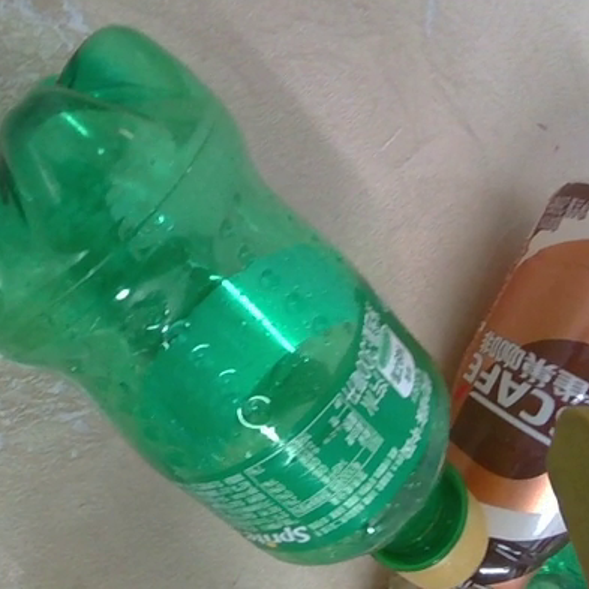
To end up at the green bottle at (185, 349), should the orange-brown-label bottle at (588, 349) be nudged left or right? -> left
Moving the green bottle at (185, 349) so it sits at the orange-brown-label bottle at (588, 349): farther from the camera, or closer to the camera? -> farther
Gripper should approach the green bottle at (185, 349). Up or down in the image? -> up
